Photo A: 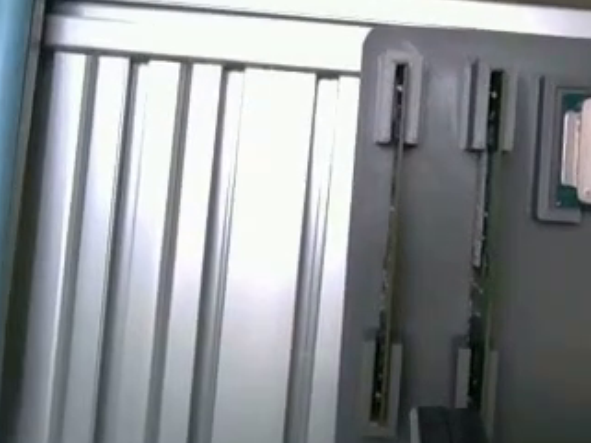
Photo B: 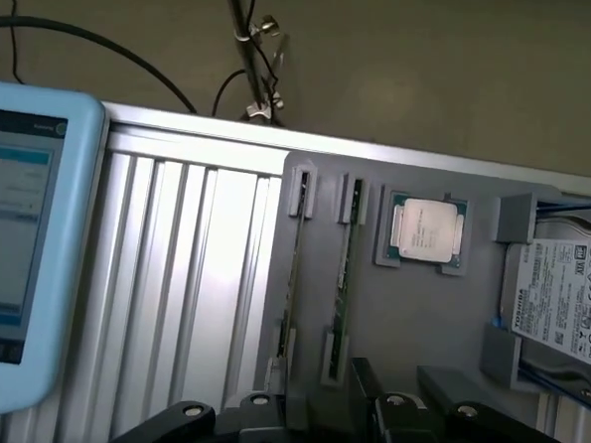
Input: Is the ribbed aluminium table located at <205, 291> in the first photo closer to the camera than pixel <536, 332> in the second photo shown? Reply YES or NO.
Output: NO
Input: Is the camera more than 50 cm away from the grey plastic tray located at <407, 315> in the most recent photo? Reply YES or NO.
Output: NO
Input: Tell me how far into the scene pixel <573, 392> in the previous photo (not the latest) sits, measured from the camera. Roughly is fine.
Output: 29 cm
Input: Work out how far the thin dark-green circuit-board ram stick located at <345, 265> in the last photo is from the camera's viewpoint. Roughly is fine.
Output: 27 cm
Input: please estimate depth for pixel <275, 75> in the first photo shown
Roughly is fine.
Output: 30 cm
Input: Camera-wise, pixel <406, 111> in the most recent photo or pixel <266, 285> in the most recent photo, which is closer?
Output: pixel <266, 285> in the most recent photo
